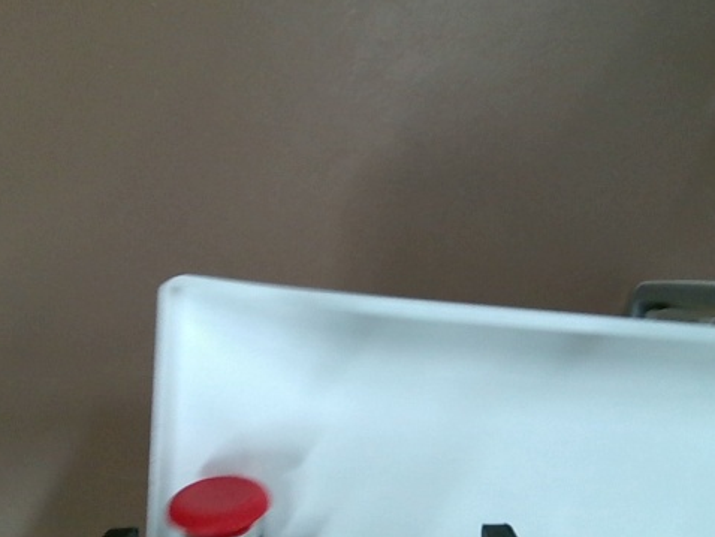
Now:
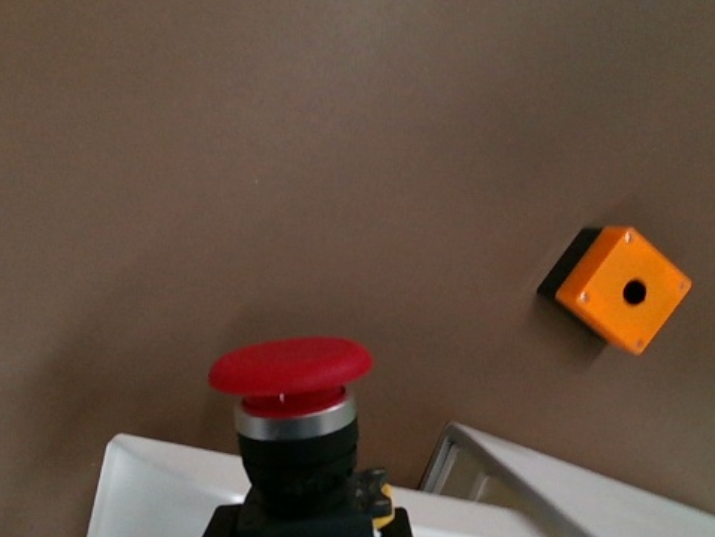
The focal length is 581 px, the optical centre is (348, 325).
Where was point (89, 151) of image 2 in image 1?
[165, 8]
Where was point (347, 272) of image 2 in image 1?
[479, 106]
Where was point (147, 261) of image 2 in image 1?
[242, 125]
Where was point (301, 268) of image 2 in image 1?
[421, 108]
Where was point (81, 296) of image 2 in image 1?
[175, 178]
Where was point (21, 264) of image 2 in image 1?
[109, 149]
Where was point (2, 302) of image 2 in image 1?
[94, 196]
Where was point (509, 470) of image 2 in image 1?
out of view
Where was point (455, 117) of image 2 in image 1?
out of view
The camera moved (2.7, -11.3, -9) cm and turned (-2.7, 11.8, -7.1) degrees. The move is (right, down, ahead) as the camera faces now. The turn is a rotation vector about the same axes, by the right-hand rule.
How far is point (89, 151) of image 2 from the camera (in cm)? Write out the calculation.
Match in image 1: (165, 8)
Lens distortion: small
With the camera's turn undone = (165, 8) rotated by (2.7, -11.8, 7.1) degrees = (64, -89)
Parallax in y = -89 - 151 = -240 px
Pixels from centre = -89 - 325 = -414 px
Depth = (focal length × move down - pixels from centre × move ahead) / parallax = (581 × (-11.3) - (-414) × (-9)) / (-240) = (-6565.3 - 3726) / (-240) = -10291.3 / (-240) = 42.9 cm
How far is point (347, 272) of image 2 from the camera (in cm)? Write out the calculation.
Match in image 1: (479, 106)
Lens distortion: small
With the camera's turn undone = (479, 106) rotated by (2.7, -11.8, 7.1) degrees = (386, 92)
Parallax in y = 92 - 272 = -180 px
Pixels from centre = 92 - 325 = -233 px
Depth = (focal length × move down - pixels from centre × move ahead) / parallax = (581 × (-11.3) - (-233) × (-9)) / (-180) = (-6565.3 - 2097) / (-180) = -8662.3 / (-180) = 48.1 cm
